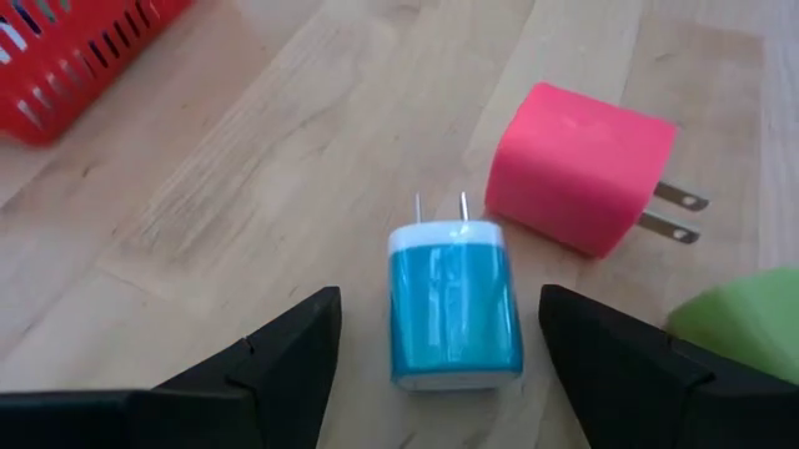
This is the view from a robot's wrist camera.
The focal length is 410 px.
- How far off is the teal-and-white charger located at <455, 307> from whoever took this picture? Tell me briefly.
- Maybe 8.6 cm.
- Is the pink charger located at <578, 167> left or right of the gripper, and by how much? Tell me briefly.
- Just about 3.4 cm right.
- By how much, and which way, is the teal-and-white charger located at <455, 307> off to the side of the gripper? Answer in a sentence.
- That's 0.1 cm right.
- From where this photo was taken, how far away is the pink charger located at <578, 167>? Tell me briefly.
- Around 10.0 cm.
